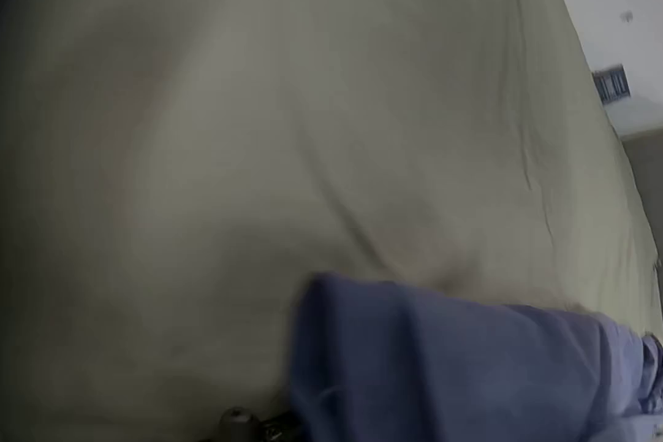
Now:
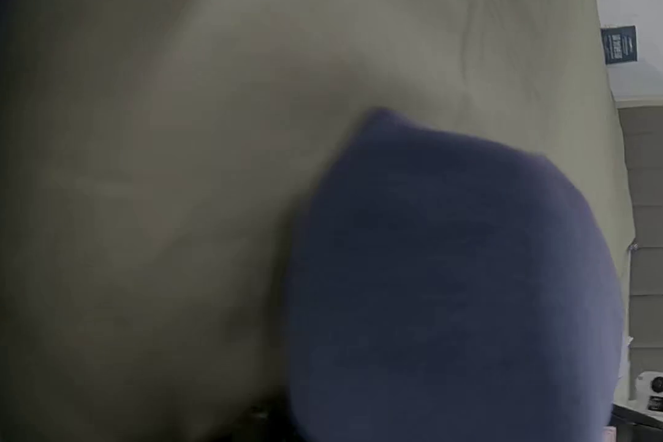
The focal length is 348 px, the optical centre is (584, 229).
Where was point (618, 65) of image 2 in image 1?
[614, 103]
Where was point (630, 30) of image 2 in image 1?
[619, 69]
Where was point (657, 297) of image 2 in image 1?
out of view
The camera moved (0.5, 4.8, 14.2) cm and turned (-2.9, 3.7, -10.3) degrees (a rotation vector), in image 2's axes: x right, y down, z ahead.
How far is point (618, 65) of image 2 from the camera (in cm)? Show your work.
Match in image 1: (614, 103)
Lens distortion: too large to triangulate
Estimated depth ≈ 128.9 cm
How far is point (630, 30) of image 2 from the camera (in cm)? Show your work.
Match in image 1: (619, 69)
Lens distortion: too large to triangulate
Estimated depth ≈ 111.9 cm
